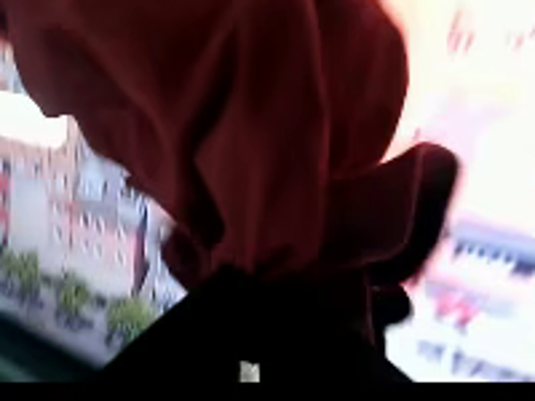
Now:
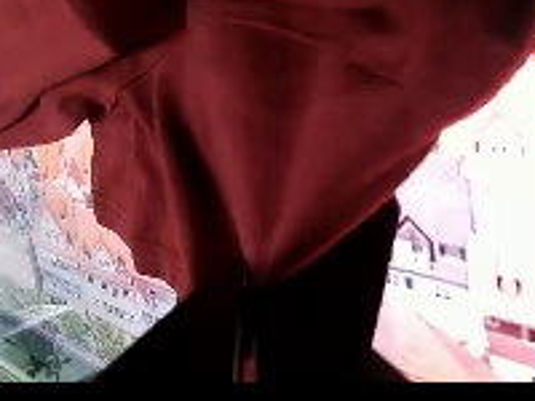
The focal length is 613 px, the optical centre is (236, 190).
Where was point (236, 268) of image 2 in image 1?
on the gripper
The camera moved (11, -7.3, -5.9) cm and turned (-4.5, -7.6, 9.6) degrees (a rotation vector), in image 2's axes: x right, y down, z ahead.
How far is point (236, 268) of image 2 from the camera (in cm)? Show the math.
Same point in image 1: it moves with the camera, so can't triangulate
Depth by eye ≈ 15.3 cm
